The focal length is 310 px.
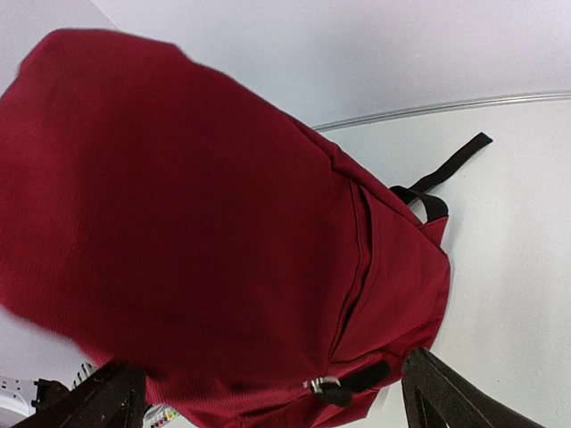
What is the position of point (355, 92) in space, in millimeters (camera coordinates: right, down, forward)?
(151, -242, 563)

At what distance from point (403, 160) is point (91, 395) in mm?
468

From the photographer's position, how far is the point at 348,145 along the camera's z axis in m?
0.55

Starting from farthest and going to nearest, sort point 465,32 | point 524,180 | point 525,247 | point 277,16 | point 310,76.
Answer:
1. point 310,76
2. point 277,16
3. point 465,32
4. point 524,180
5. point 525,247

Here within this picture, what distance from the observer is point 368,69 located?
50.2 centimetres

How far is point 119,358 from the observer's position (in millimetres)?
83

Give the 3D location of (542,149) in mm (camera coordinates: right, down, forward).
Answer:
(344, -85, 293)

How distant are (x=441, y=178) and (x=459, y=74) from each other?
209mm

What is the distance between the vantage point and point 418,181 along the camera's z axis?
0.39 metres

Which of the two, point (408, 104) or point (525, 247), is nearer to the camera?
point (525, 247)

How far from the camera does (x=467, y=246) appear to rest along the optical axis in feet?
0.99

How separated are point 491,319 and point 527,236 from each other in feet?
0.33

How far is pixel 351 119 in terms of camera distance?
0.62 m

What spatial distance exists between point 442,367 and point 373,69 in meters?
0.54

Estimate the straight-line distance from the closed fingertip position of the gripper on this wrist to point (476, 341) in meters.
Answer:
0.25

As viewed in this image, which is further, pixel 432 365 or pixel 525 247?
pixel 525 247

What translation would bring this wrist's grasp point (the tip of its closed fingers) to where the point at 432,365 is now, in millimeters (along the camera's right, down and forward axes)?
(43, -6, -17)

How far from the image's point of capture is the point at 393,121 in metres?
0.51

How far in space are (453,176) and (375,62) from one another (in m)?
0.26

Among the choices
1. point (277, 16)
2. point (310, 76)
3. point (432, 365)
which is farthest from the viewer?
point (310, 76)

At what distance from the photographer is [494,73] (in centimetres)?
37.8

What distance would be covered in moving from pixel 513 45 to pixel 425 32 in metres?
0.14

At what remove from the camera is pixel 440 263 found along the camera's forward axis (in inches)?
10.36

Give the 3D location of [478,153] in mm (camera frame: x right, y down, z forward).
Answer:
(276, -84, 359)

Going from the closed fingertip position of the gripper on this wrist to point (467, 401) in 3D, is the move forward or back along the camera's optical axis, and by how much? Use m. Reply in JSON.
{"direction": "back", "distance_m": 0.036}

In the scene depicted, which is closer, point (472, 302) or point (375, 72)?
point (472, 302)

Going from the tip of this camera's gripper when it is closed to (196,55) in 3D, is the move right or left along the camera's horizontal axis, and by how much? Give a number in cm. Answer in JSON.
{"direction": "left", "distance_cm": 19.9}
